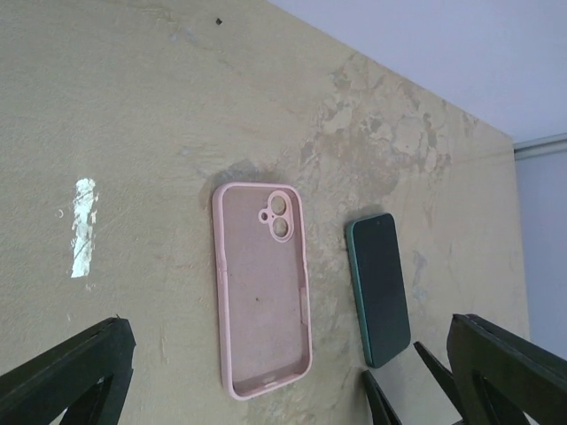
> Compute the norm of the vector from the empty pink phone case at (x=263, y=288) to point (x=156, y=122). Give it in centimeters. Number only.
14.1
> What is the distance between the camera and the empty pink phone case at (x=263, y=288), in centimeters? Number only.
26.6
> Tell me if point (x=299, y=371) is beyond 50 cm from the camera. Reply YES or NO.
NO
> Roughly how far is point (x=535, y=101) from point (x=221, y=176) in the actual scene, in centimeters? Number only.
51.7
